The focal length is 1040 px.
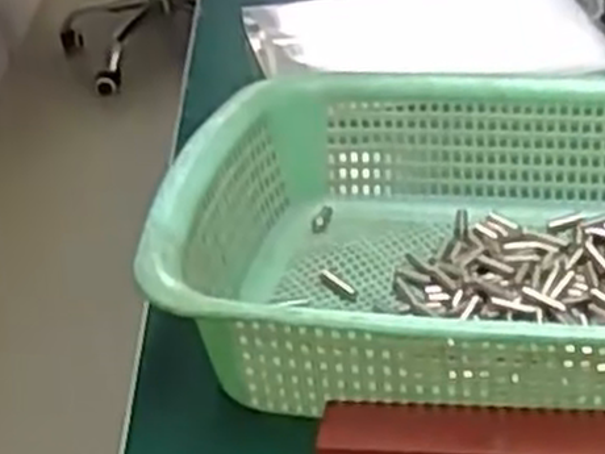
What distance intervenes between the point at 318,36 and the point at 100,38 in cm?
204.6

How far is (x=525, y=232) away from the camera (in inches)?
20.82

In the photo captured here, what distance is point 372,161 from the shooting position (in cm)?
70.3

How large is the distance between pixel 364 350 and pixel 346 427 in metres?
0.030

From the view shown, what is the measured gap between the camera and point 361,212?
56.3 centimetres

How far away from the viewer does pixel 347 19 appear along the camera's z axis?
807 millimetres

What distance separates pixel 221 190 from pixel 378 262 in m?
0.092

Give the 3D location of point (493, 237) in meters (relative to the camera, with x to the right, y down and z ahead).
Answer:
(0.099, 0.005, 0.534)

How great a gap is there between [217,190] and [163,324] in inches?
2.63

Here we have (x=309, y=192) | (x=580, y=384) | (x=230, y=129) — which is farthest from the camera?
(x=309, y=192)

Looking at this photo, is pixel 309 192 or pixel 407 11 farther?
pixel 407 11

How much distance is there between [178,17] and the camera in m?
2.598

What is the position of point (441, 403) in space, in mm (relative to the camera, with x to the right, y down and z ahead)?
(53, 67, 392)

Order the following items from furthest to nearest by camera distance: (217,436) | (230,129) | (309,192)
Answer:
(309,192) → (230,129) → (217,436)

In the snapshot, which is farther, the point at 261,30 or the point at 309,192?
the point at 261,30

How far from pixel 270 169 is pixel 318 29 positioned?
11.81 inches

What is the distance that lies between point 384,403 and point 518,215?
190 mm

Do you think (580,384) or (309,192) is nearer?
(580,384)

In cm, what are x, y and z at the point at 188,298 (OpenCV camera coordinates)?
(-4.1, 2.6, 38.1)

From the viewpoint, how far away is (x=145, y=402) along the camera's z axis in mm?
466

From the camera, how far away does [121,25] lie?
8.994 ft

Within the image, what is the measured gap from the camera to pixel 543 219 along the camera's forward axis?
544mm

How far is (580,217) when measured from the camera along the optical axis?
53.7 cm
